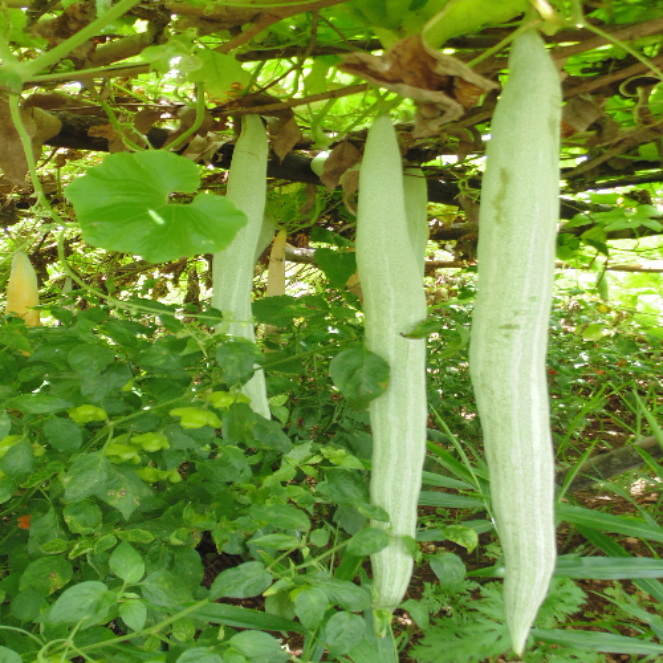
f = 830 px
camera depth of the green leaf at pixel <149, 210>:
77.8 centimetres
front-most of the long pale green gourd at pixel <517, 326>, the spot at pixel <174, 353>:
the long pale green gourd at pixel <517, 326>
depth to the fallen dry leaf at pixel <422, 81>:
73.1 centimetres
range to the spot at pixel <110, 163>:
76.7 centimetres
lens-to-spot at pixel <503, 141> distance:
70.4 centimetres
